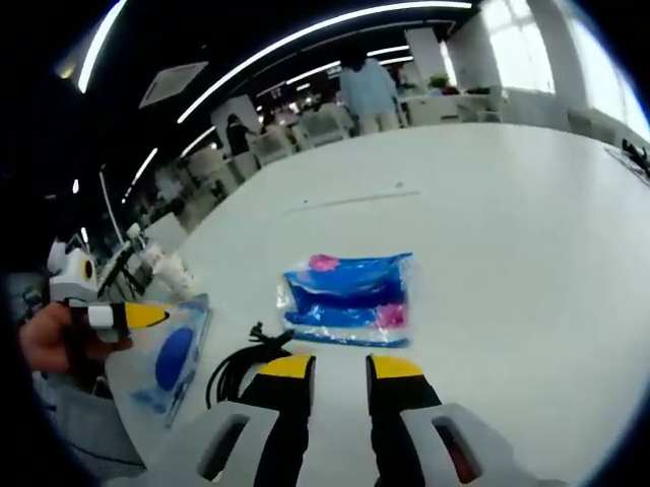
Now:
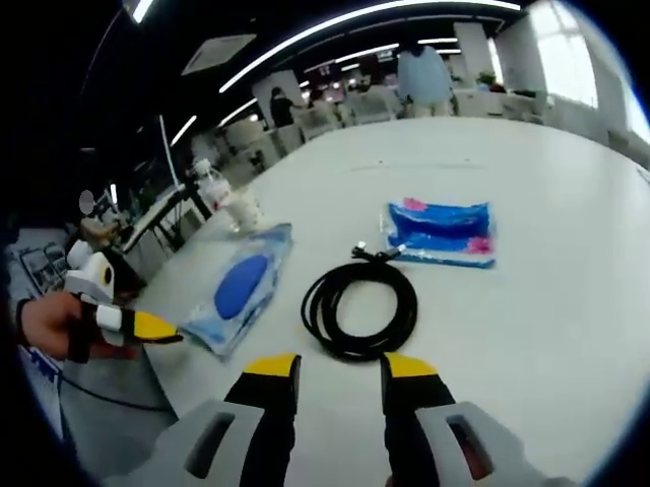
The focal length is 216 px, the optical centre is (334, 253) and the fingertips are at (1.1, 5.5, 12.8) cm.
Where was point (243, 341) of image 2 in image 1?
[178, 413]
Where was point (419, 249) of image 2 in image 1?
[321, 326]
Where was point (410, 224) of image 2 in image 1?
[310, 296]
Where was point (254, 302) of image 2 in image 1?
[182, 378]
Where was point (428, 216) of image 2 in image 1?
[329, 285]
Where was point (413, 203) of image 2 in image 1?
[323, 260]
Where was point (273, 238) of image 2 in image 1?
[196, 309]
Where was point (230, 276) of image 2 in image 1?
[166, 346]
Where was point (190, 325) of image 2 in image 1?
[140, 393]
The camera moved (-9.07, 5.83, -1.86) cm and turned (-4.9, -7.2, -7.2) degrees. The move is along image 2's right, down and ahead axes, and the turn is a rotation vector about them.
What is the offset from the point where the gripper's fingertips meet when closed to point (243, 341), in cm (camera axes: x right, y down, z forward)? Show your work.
Same point in image 1: (178, 413)
Lens distortion: too large to triangulate
Estimated depth ≈ 21.7 cm
Right of the camera ≈ -10.3 cm
Down from the camera ≈ 10.1 cm
Offset = (right, down, depth) - fingertips = (-10.3, 10.1, 21.7) - (1.1, 5.5, 12.8) = (-11.4, 4.6, 8.9) cm
Between the fingers? no
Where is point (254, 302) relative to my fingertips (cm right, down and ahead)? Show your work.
Same point in image 1: (182, 378)
Lens distortion: too large to triangulate
Estimated depth ≈ 24.9 cm
Right of the camera ≈ -9.9 cm
Down from the camera ≈ 6.1 cm
Offset = (right, down, depth) - fingertips = (-9.9, 6.1, 24.9) - (1.1, 5.5, 12.8) = (-11.0, 0.6, 12.1) cm
Between the fingers? no
